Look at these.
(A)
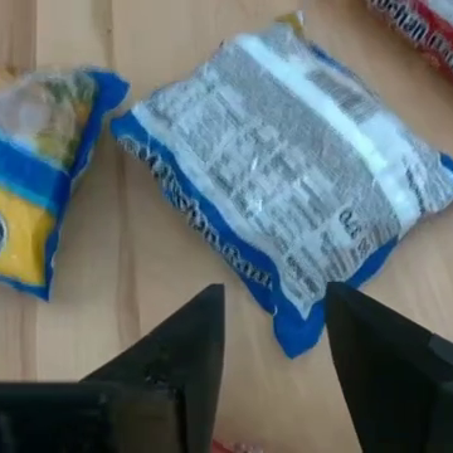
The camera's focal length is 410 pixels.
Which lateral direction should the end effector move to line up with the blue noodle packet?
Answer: right
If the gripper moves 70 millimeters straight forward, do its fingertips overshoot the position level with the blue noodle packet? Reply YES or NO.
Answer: YES
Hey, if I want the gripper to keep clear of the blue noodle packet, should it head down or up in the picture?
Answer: down
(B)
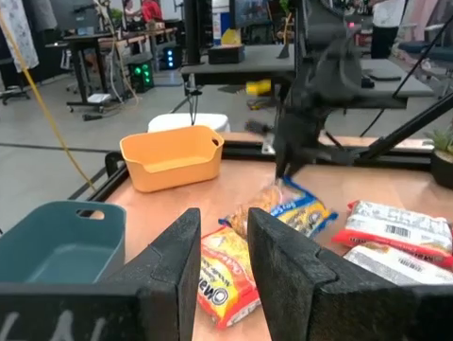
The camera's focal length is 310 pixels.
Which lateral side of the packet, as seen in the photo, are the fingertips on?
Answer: left
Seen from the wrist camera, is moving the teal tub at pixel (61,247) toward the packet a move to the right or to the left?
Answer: right
